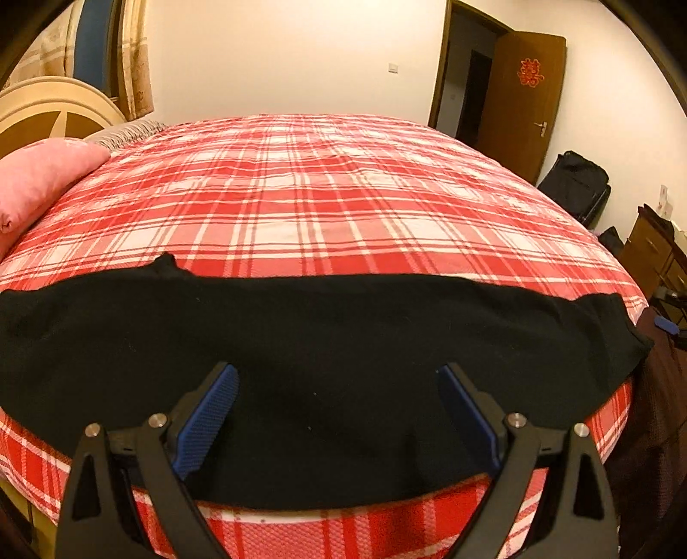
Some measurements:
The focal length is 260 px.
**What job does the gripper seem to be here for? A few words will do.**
Probably folding or handling a garment

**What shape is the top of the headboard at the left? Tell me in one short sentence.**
The top of the headboard is a rounded arch.

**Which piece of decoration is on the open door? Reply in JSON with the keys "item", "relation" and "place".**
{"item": "red decoration", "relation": "on", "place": "open brown door"}

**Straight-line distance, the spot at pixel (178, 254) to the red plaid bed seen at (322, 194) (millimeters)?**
215

